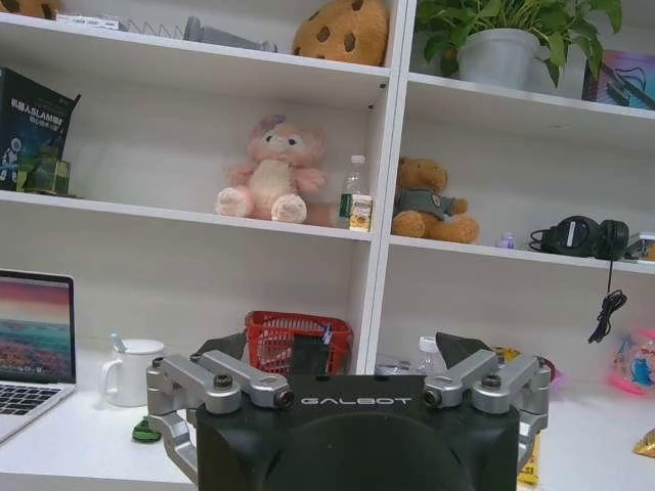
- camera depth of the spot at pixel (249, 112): 40.7 inches
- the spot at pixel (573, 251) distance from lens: 36.0 inches
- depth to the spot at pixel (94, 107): 39.6 inches
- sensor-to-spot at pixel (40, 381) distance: 27.3 inches
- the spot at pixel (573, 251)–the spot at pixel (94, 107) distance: 47.7 inches
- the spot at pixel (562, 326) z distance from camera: 44.5 inches
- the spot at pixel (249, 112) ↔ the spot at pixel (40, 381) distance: 29.2 inches
